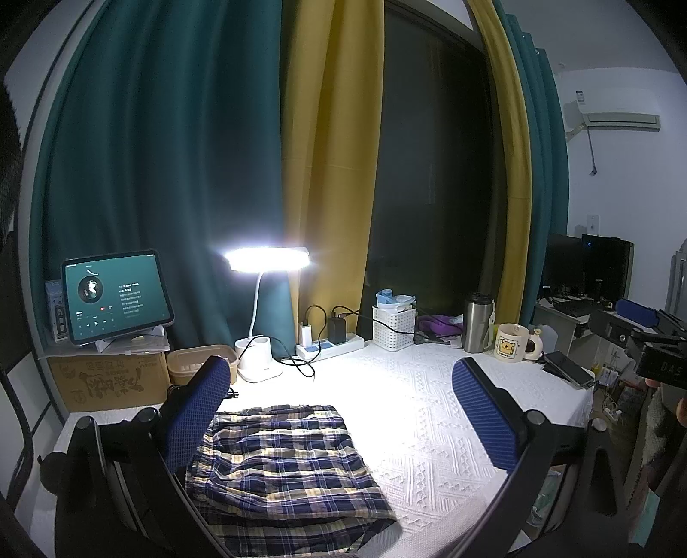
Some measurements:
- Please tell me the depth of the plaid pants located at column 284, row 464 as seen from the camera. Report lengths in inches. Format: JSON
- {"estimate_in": 11.6}
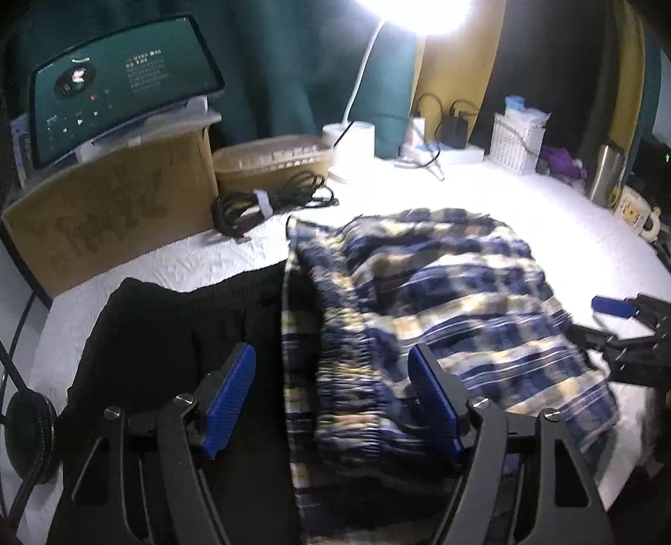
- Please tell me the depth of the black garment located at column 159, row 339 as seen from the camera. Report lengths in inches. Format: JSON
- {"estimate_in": 6.2}
